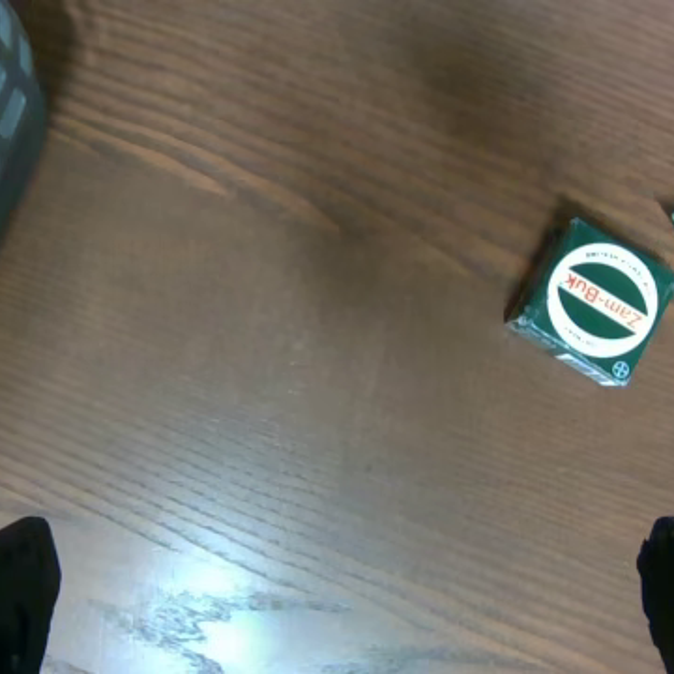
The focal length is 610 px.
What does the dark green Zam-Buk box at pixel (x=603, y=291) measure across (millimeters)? 63 mm
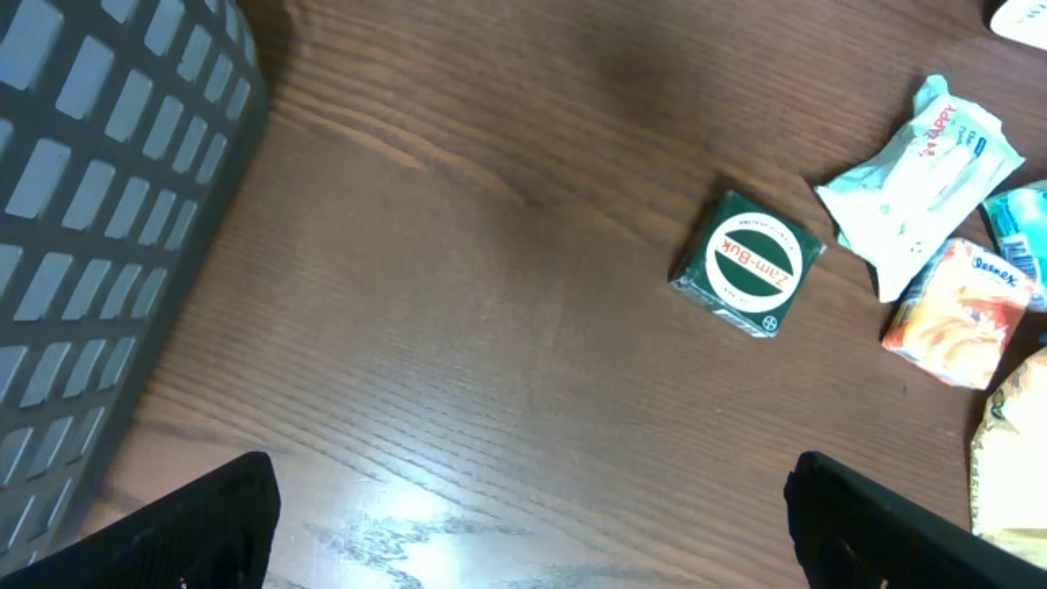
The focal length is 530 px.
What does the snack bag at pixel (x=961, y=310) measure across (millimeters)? 59 mm
